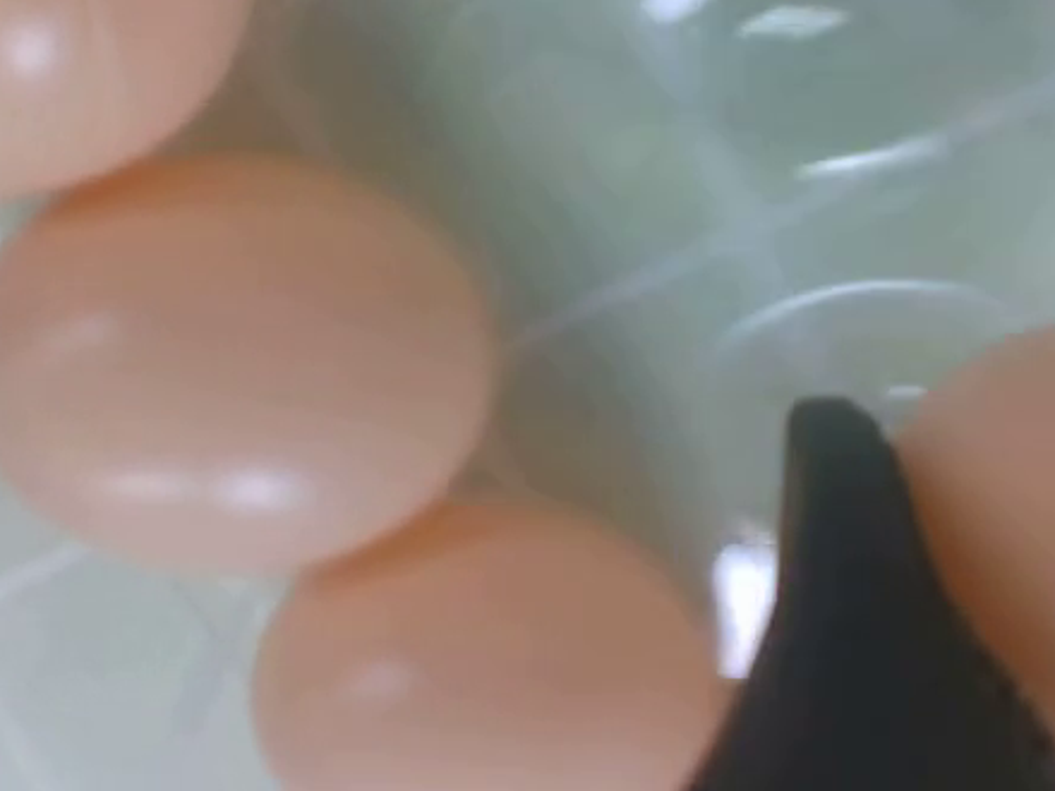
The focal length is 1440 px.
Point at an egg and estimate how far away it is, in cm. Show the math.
Pixel: (226, 360)
Edges: (226, 157), (226, 571)
Span in the image = 571 - 157 = 414 px
Physical span: about 4.3 cm
Depth = focal length * physical span / span in the image = 1440 * 4.3 / 414 = 15.0 cm
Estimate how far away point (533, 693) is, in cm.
15.4
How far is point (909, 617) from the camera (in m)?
0.080
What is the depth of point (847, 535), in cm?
8.9
